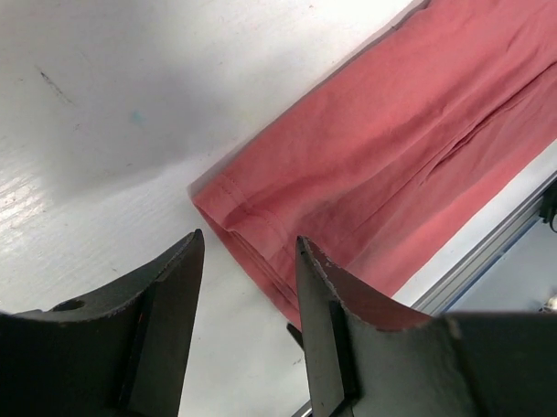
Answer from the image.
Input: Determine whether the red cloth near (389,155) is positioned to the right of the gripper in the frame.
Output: yes
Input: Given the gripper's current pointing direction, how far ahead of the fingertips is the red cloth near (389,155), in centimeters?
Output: 10.0 centimeters
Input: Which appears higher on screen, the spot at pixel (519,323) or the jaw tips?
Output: the jaw tips
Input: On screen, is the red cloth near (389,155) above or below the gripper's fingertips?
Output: above
